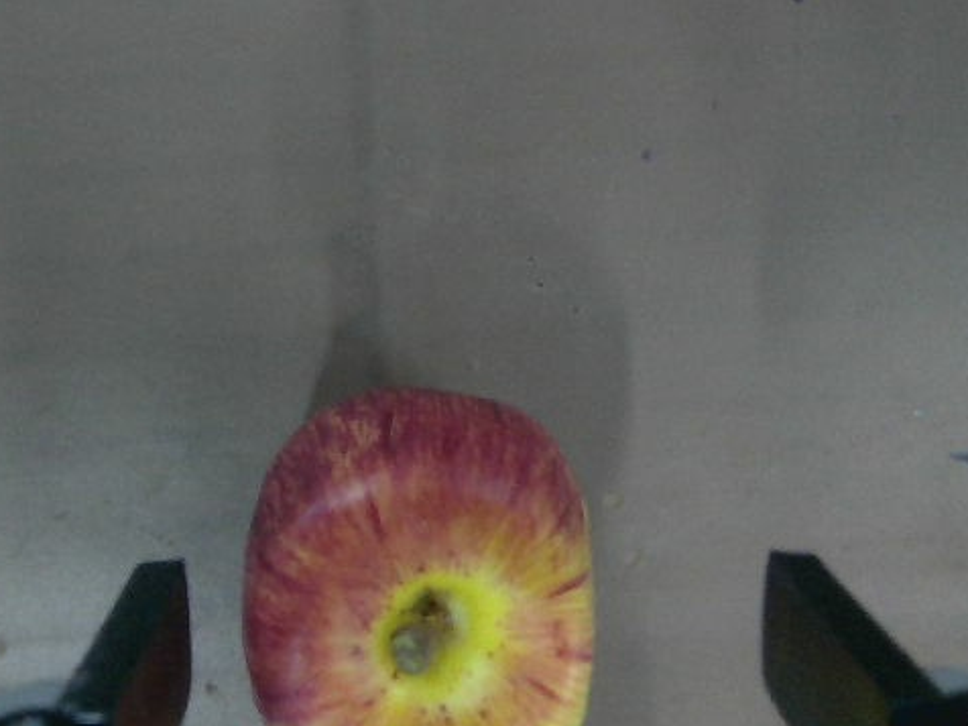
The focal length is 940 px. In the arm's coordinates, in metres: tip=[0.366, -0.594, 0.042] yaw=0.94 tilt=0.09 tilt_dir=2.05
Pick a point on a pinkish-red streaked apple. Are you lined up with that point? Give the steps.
Pinkish-red streaked apple: pixel (419, 584)
Spot straight below the gripper: (472, 587)
Error right in the image ~ -0.010 m
Error up in the image ~ 0.007 m
Image right, in the arm's axes = (cos(yaw), sin(yaw)) = (cos(0.94), sin(0.94)) = (0.590, 0.808)
Image up, in the arm's axes = (-sin(yaw), cos(yaw)) = (-0.808, 0.590)
Move = error right * image right + error up * image up = -0.010 * (0.590, 0.808) + 0.007 * (-0.808, 0.590) = (-0.012, -0.004) m
Target = tip + move = (0.366, -0.594) + (-0.012, -0.004) = (0.354, -0.598) m
Distance to move = sqrt((-0.012)**2 + (-0.004)**2) = 0.013 m
Lined up (within 0.02 m)? 0.013 < 0.02, so yes
